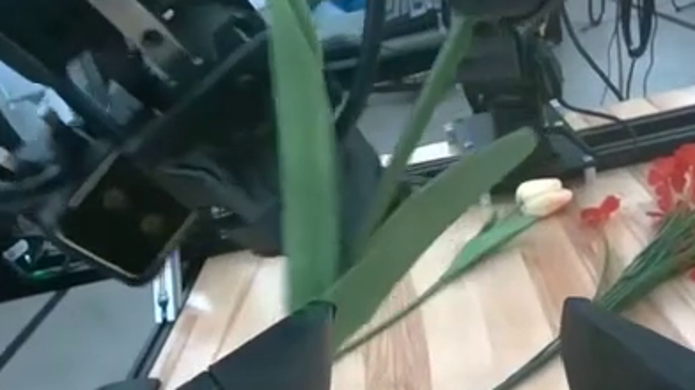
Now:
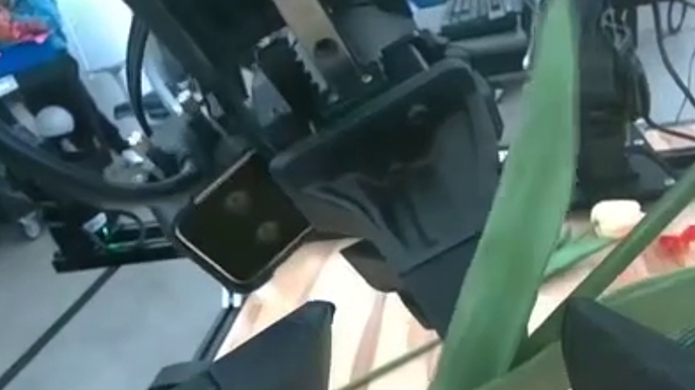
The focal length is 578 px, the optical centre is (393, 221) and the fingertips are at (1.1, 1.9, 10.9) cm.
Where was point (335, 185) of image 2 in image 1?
[188, 160]
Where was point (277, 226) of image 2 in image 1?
[161, 219]
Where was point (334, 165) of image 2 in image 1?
[182, 143]
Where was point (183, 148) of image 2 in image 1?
[49, 155]
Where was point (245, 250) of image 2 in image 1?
[133, 245]
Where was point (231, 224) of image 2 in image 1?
[112, 221]
